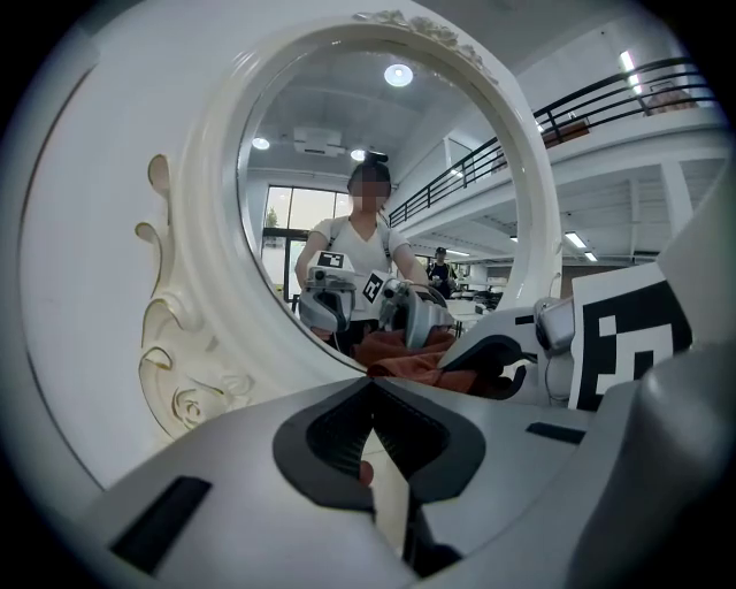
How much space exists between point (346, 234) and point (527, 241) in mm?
603

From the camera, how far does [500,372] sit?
135mm

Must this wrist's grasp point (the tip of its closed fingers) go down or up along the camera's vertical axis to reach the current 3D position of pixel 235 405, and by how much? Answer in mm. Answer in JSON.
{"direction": "down", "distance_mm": 50}

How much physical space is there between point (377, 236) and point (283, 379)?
0.690 m

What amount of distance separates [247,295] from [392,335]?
178 millimetres

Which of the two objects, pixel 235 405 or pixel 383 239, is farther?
pixel 383 239

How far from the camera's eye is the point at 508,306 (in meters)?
0.245

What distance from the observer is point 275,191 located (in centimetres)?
550.4

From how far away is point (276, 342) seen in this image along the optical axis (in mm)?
123

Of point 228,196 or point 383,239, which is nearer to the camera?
point 228,196

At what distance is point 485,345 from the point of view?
0.126 m

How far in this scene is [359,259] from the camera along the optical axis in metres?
0.699

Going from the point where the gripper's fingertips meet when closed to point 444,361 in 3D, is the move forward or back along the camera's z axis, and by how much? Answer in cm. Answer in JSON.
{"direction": "forward", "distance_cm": 4.5}

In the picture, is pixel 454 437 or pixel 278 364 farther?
pixel 278 364

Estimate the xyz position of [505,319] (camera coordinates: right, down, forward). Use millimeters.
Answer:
(110, 22, 119)

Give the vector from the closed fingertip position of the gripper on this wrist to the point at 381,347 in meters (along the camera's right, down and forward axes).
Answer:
(0.006, 0.011, 0.087)

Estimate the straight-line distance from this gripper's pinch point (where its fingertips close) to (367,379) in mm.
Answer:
11

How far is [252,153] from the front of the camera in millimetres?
4038

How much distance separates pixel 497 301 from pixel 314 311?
2.985m

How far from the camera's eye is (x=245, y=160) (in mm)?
132

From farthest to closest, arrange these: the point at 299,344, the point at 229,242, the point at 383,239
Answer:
the point at 383,239 → the point at 299,344 → the point at 229,242

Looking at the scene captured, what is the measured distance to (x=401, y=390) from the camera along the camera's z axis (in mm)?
88

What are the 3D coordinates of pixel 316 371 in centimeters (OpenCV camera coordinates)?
(-4.5, 6.7, 13.8)

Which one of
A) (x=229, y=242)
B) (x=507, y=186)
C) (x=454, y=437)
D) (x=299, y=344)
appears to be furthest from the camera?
(x=507, y=186)

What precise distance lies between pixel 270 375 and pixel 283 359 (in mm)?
19

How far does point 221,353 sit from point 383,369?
5.45 inches

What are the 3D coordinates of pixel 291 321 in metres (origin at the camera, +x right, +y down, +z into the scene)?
(-0.072, 0.027, 0.151)
